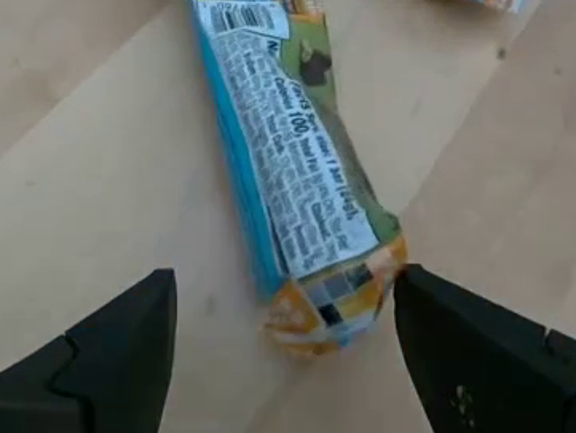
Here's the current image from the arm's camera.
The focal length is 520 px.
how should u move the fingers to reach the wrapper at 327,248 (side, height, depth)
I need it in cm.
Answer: Right by 1.0 cm, up by 0.6 cm, forward by 0.4 cm.
